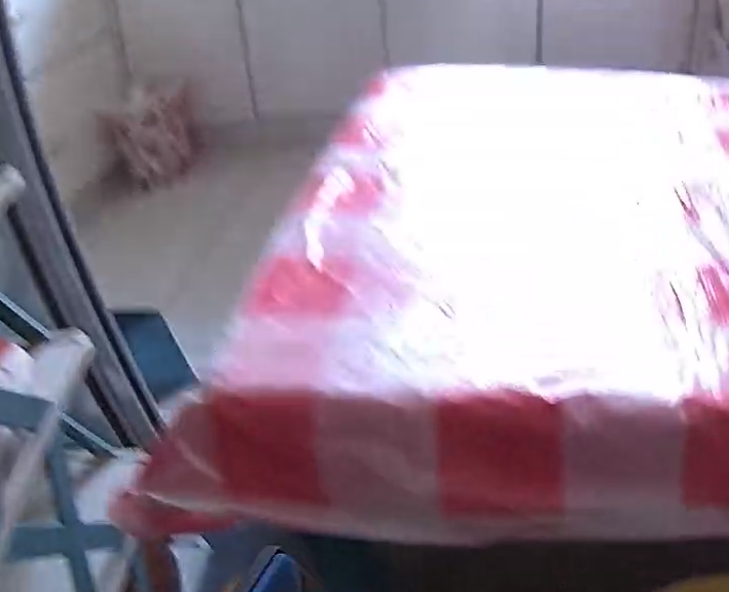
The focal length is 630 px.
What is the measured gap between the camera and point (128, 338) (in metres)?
1.077

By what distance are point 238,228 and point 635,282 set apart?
1.112 meters

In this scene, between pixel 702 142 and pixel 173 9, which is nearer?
pixel 702 142

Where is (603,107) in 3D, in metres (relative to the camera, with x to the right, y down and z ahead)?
(0.213, -0.183, 0.547)

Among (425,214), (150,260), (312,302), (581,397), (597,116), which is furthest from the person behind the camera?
(150,260)

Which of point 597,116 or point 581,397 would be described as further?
point 597,116

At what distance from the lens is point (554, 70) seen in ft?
2.097

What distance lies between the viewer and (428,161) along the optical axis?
481 millimetres

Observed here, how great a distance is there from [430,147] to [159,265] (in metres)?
0.919

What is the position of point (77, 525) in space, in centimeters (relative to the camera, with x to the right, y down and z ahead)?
(-24.7, 17.5, 46.3)

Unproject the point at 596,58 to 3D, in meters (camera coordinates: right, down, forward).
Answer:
(0.524, -0.590, 1.382)

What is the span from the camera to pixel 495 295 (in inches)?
13.05

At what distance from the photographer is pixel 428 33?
1.442 meters

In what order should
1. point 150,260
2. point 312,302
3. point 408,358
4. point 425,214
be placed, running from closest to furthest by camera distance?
1. point 408,358
2. point 312,302
3. point 425,214
4. point 150,260

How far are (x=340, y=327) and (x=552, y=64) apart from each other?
1319mm

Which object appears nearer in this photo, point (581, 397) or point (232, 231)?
point (581, 397)

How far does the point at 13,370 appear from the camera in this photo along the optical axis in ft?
1.497

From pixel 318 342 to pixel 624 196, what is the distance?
236 mm

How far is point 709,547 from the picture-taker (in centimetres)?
58.6

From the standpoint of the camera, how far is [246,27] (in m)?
1.501

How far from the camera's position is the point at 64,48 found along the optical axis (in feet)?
4.442

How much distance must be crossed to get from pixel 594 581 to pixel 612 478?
42.6 cm
